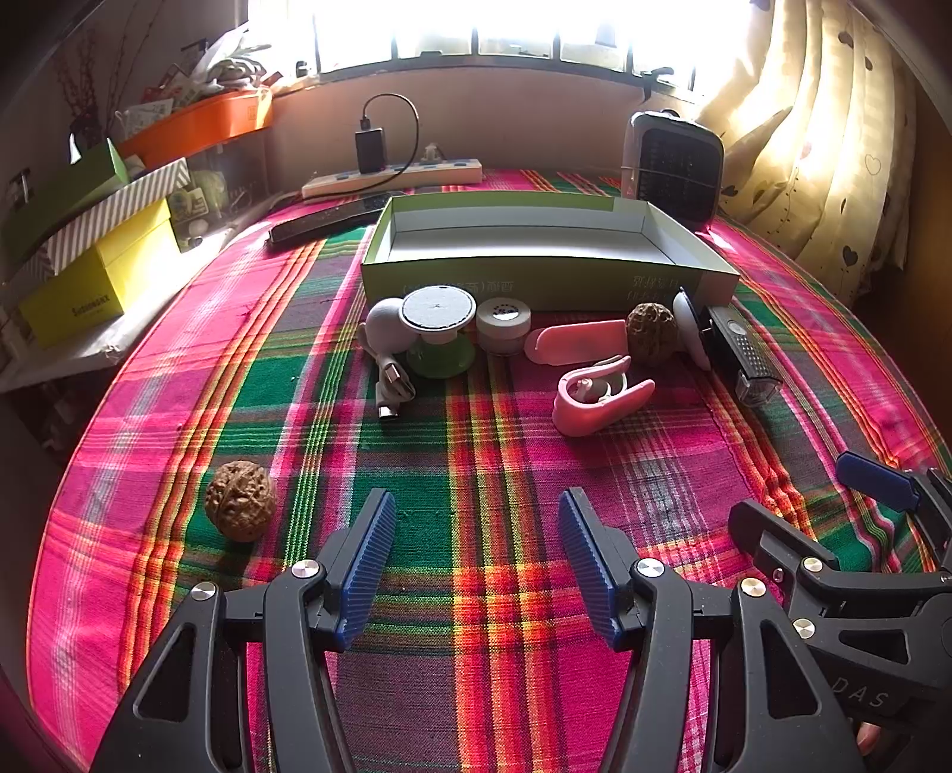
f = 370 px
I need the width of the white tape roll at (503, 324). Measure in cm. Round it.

3

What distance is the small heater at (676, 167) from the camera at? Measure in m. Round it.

0.29

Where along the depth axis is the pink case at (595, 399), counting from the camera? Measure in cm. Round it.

15

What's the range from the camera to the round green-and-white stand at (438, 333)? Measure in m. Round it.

0.15

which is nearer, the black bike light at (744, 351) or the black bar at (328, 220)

black bike light

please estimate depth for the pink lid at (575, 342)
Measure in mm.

159

